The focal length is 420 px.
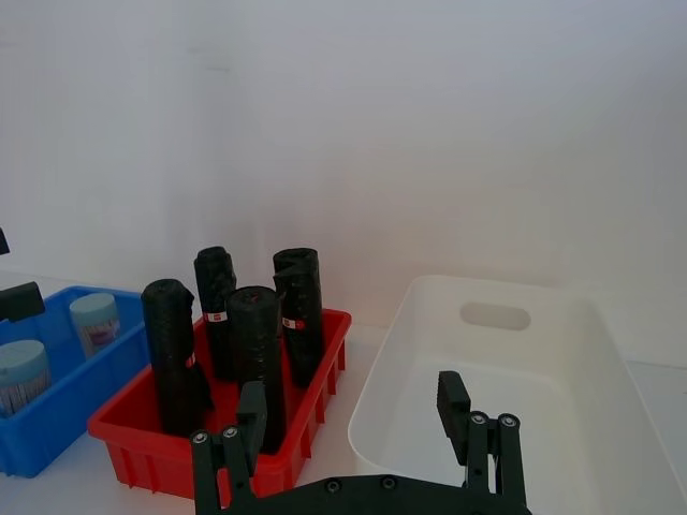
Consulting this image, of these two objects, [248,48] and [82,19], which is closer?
[248,48]

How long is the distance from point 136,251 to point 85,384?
0.315 meters

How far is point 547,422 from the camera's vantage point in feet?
1.380

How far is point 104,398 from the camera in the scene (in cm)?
44.8

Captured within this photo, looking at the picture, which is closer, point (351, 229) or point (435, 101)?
point (435, 101)

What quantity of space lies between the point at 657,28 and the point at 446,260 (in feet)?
1.028

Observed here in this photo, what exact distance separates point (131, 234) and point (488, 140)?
0.556 m

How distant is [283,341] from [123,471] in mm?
190

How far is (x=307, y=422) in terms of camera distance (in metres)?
0.355

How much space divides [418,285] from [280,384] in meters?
0.200

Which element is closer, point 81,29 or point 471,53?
point 471,53

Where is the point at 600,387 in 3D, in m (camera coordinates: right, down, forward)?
(0.230, 0.116, 0.373)

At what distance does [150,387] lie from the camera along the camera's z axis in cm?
40.7

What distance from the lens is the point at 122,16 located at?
551 millimetres

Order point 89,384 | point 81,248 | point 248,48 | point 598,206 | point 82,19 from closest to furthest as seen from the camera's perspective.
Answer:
point 89,384 → point 598,206 → point 248,48 → point 82,19 → point 81,248

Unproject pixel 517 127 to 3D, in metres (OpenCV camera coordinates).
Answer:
(0.195, -0.145, 0.466)

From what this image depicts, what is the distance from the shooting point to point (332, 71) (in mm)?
504

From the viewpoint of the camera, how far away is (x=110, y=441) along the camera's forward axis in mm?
333

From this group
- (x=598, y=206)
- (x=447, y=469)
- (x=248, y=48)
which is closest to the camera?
(x=447, y=469)

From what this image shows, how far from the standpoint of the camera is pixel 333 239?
1.923ft

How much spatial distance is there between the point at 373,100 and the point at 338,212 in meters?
0.150

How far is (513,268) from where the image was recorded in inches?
20.69

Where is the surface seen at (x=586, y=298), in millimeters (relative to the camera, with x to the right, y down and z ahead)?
(252, 42, 432)
